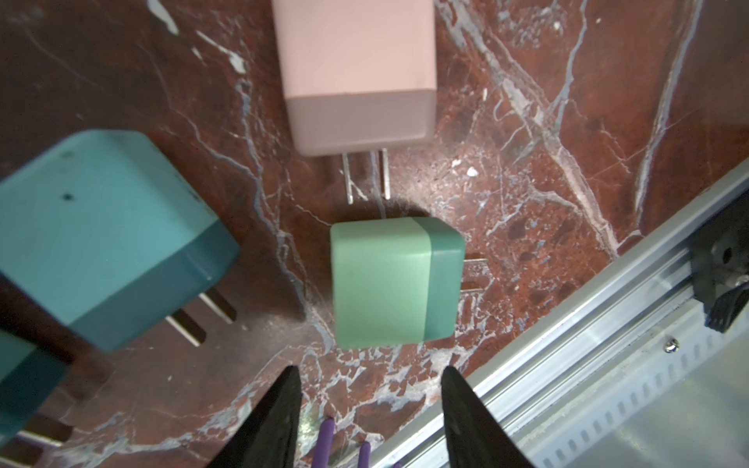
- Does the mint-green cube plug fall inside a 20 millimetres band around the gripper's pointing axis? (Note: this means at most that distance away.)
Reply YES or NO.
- NO
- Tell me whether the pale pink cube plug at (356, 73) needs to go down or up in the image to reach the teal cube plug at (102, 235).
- down
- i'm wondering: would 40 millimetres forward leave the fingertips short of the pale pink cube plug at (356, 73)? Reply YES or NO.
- NO
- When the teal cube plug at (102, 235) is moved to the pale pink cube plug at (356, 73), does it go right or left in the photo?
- right
